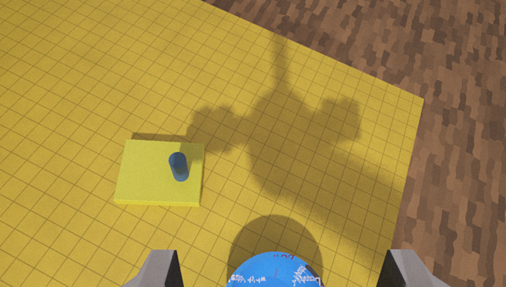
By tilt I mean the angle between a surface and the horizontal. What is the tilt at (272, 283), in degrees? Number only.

0

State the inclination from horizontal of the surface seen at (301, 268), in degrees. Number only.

81

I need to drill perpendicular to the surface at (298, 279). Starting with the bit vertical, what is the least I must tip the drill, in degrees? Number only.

61

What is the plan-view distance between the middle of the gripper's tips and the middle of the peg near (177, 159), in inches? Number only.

4

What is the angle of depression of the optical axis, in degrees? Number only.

64

